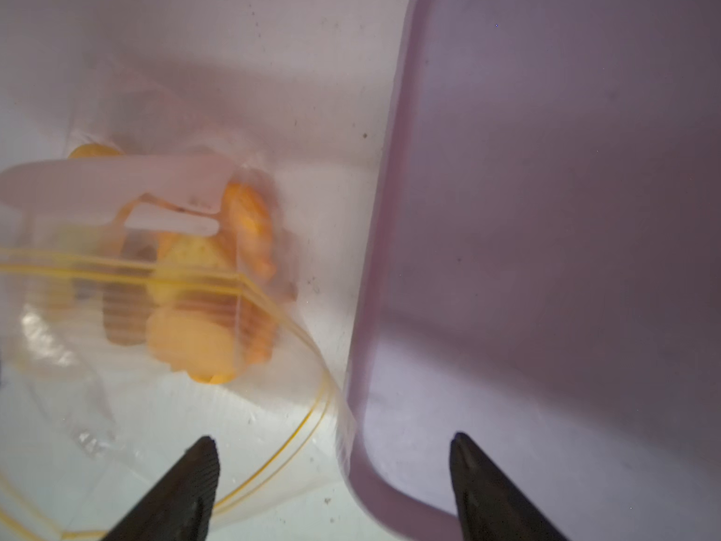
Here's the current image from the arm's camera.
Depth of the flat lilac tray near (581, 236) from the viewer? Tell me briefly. I'd estimate 12.3 cm.
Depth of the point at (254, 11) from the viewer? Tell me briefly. I'd estimate 14.6 cm.
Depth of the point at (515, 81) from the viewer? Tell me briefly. I'd estimate 12.4 cm.
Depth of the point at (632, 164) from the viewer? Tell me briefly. I'd estimate 11.8 cm.
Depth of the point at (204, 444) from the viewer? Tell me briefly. I'd estimate 8.5 cm.
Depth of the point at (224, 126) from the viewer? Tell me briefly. I'd estimate 15.4 cm.
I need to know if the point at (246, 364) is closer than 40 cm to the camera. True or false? True
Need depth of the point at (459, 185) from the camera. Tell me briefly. The camera is 13.1 cm from the point at (459, 185).
